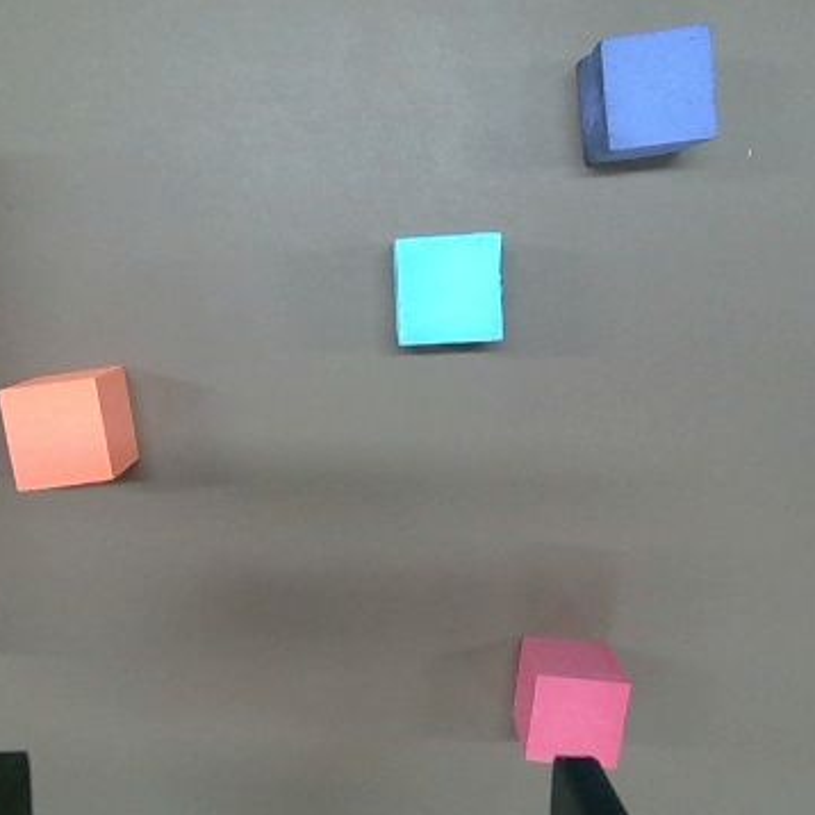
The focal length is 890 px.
Q: If a laser pointer held at the purple cube @ 652,94 put its dot on the orange cube @ 64,426, in which direction across the image was it shining, left or right?
A: left
Q: If this photo were flipped horizontally, left to right, would the purple cube @ 652,94 be on the right or left side of the orange cube @ 64,426?
A: left
Q: Suppose you stand behind the camera facing the same way. Which shoulder, left or right, is the red cube @ 574,702 farther from?
A: left
